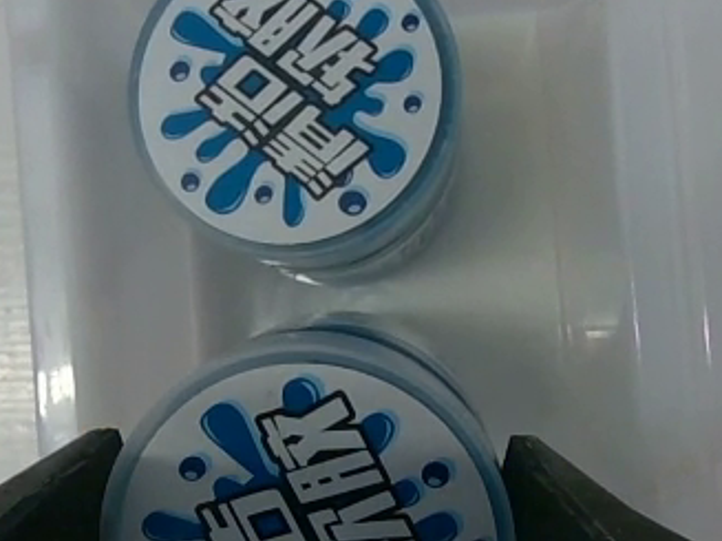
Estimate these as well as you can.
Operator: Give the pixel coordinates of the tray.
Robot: column 27, row 153
